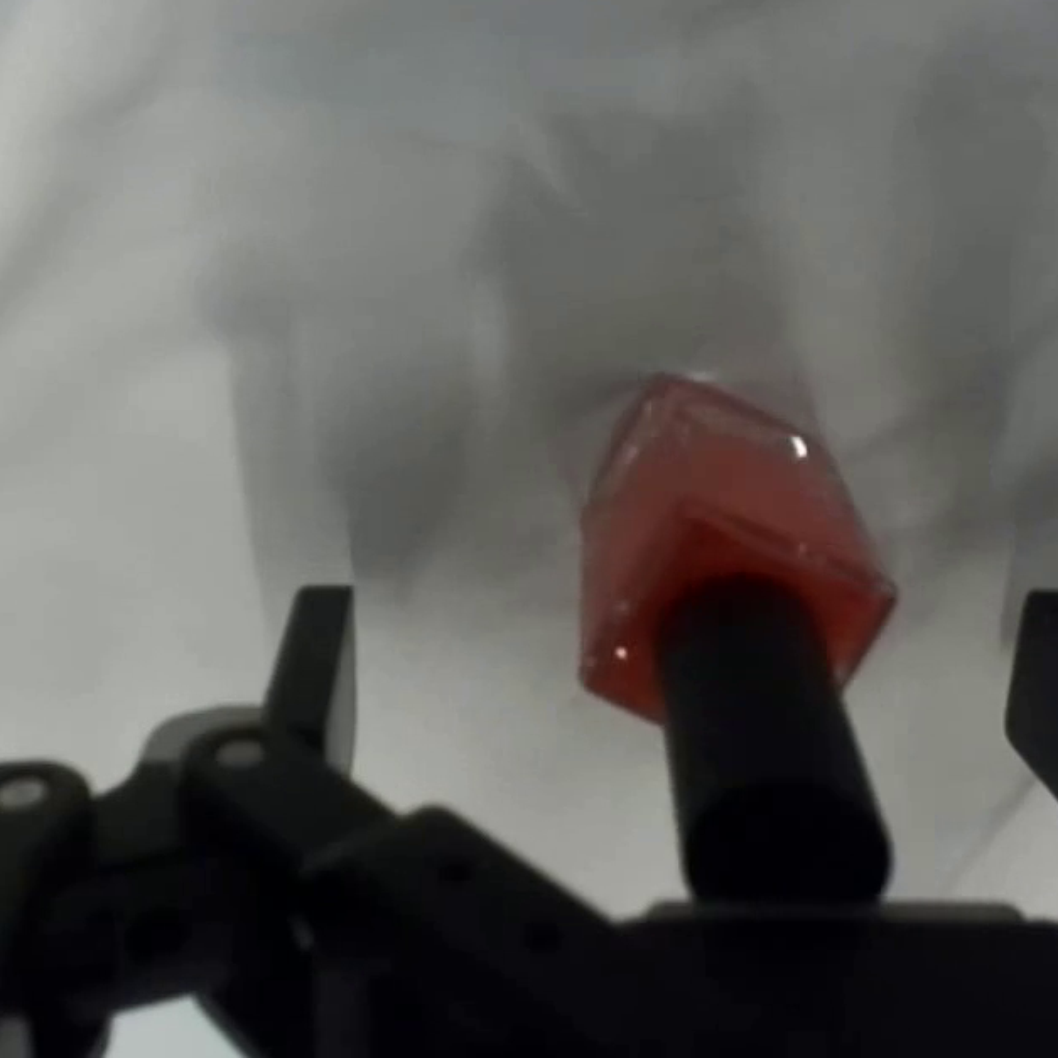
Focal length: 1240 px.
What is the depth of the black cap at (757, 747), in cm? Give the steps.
Physical size ≈ 1.6 cm
Edge pixels: (668, 760), (852, 735)
Size in the image = √((852 - 668)² + (760 - 735)²) = 186 px
Depth = focal length × physical size / size in the image = 1240 × 1.6 / 186 = 10.7 cm
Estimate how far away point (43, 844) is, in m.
0.100
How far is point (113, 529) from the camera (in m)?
0.183
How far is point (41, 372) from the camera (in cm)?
17.4
